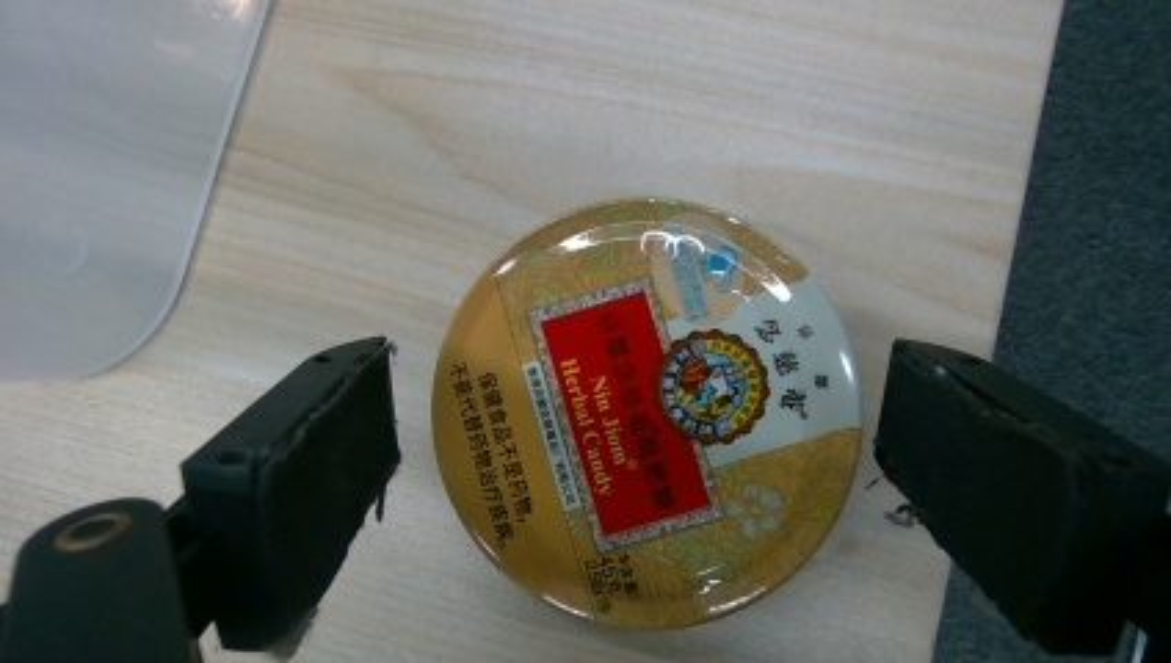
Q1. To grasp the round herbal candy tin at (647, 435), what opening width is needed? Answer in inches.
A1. 2.5 in

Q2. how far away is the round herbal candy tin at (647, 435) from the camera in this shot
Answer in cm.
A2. 9.7 cm

